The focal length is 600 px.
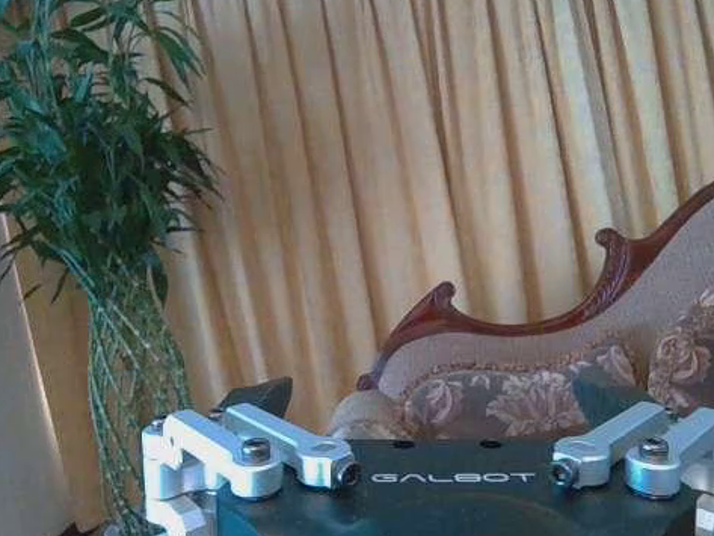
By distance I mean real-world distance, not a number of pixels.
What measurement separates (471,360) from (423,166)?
931 millimetres

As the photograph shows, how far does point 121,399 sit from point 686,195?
2.250 metres

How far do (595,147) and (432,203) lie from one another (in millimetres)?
702

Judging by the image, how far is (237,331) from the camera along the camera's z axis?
2600mm

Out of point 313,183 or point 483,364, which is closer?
point 483,364

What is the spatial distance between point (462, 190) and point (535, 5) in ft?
2.676

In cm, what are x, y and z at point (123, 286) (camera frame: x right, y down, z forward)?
(-73.2, 5.5, 193.2)

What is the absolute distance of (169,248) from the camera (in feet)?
8.350

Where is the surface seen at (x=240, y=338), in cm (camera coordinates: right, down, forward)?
(-49.0, 30.1, 259.6)

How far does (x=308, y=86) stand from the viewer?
2501 mm

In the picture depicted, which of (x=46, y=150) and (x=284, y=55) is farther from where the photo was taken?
(x=284, y=55)

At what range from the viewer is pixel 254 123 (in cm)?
253.6

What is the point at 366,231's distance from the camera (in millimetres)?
2526

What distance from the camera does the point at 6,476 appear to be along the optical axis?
8.090 feet

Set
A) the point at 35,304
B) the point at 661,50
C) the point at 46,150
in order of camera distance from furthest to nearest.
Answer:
the point at 35,304 > the point at 661,50 > the point at 46,150

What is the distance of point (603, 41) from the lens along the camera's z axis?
7.735ft

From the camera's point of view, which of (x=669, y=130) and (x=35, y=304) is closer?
(x=669, y=130)

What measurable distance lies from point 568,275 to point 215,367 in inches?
60.76

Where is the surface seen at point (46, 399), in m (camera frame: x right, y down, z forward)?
(-1.361, 0.576, 2.732)

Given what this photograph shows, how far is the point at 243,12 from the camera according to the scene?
8.220 feet

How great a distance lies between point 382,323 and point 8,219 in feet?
5.417

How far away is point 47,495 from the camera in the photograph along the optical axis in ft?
8.734

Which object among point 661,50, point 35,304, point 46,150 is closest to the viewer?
point 46,150
